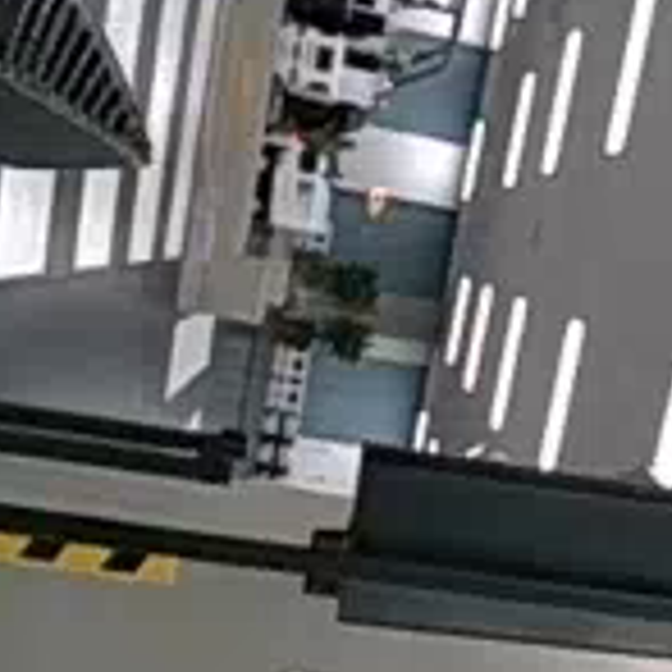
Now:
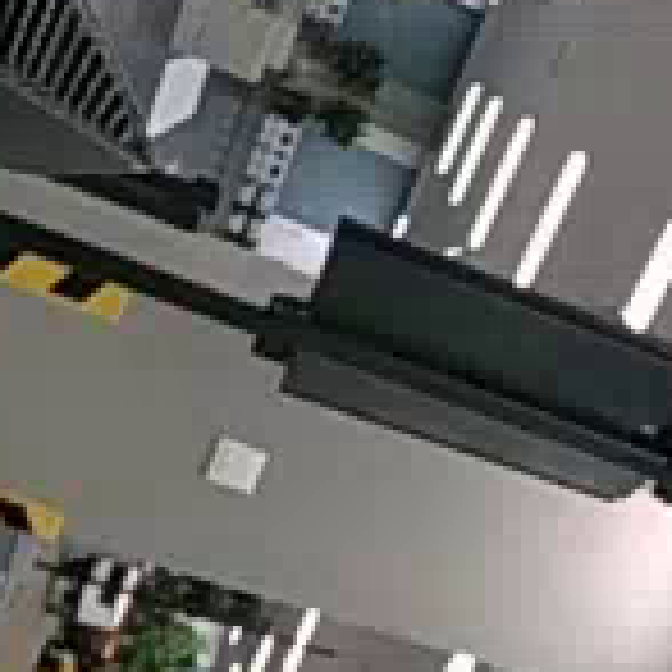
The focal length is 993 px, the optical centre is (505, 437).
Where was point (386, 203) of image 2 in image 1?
[403, 404]
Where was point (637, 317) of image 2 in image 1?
[667, 470]
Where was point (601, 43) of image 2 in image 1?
[572, 216]
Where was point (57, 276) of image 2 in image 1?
[104, 557]
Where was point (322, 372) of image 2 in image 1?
[373, 596]
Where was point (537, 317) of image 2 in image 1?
[569, 498]
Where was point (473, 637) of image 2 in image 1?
out of view
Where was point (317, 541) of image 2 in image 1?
out of view
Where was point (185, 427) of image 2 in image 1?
out of view
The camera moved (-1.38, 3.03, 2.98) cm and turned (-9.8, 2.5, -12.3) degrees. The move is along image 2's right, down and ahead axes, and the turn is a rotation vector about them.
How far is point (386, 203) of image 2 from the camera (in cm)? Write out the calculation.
Same point in image 1: (403, 404)
Lens distortion: small
Without the rotation = (403, 404) rotated by (9.8, -2.5, 12.3) degrees = (385, 205)
Parallax in y = 205 − 203 = 2 px, too small to triangulate
Depth ≈ 1151.2 cm
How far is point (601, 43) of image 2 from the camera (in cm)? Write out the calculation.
Same point in image 1: (572, 216)
Lens distortion: small
Without the rotation = (572, 216) rotated by (9.8, -2.5, 12.3) degrees = (598, 47)
Parallax in y = 47 − 43 = 4 px, too small to triangulate
Depth ≈ 684.9 cm
